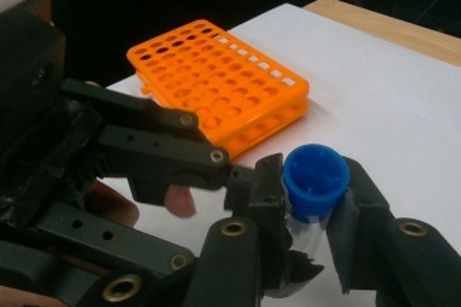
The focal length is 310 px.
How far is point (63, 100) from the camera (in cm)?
12.6
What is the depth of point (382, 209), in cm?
7.5
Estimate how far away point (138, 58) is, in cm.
39.1
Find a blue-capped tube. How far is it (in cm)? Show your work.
Position in the image: (315, 168)
Endpoints: (284, 185), (332, 209)
Size in the image = √((332 − 284)² + (209 − 185)²) = 54 px
Actual size ≈ 1.5 cm
Depth = focal length × actual size / size in the image = 310 × 1.5 / 54 = 8.6 cm
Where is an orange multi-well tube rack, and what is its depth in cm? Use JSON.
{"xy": [207, 76], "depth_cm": 34.4}
